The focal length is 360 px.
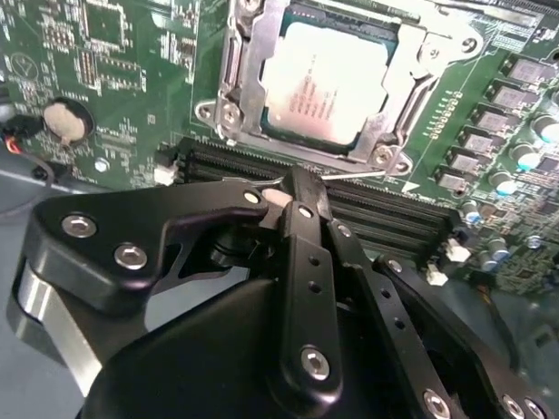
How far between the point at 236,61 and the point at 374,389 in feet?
0.405

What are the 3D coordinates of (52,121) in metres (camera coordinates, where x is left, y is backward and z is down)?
(0.110, -0.172, -0.043)

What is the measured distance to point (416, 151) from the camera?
0.163 m

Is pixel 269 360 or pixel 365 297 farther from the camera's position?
pixel 365 297

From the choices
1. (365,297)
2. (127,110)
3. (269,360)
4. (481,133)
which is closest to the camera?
(269,360)

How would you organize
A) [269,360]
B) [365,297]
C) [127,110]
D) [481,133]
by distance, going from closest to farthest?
1. [269,360]
2. [365,297]
3. [481,133]
4. [127,110]

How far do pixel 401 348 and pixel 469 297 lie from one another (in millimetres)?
157

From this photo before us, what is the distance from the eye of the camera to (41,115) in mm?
177

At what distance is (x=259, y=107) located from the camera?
15.2 centimetres

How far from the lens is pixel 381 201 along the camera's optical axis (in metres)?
0.182

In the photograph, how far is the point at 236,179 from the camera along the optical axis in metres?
0.184

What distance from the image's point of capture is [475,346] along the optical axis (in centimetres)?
9.3

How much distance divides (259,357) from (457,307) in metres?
0.170

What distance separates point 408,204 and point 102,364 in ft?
0.509

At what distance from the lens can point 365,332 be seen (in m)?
0.086

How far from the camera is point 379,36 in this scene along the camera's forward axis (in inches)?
5.09

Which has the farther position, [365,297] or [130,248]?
[365,297]

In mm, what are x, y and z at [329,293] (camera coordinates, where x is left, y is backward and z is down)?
(-12, -83, 19)

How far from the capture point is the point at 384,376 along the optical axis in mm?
73

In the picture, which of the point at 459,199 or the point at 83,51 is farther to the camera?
the point at 459,199

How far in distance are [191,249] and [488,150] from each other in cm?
13.5

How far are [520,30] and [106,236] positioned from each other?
15.1cm

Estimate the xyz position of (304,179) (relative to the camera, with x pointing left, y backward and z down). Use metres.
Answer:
(-0.010, -0.149, -0.013)
